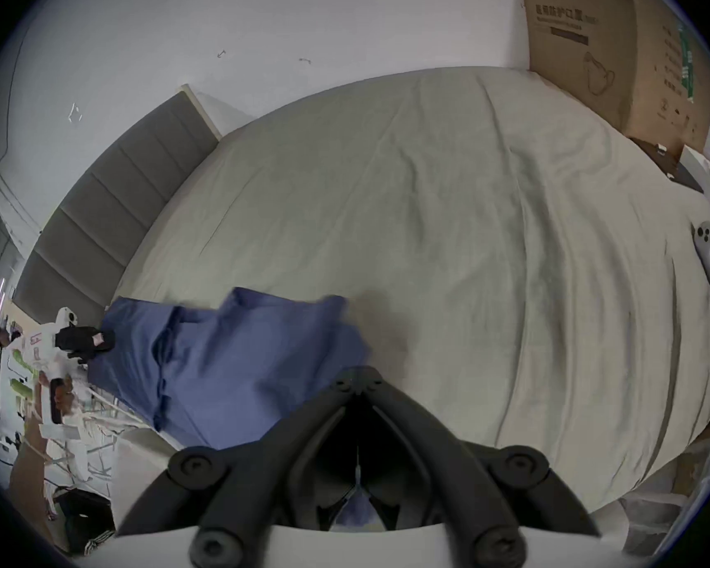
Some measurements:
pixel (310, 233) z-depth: 0.293 metres
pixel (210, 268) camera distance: 0.332 metres
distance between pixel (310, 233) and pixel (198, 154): 0.990 metres
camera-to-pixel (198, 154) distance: 0.812 metres
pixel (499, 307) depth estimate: 0.178 metres
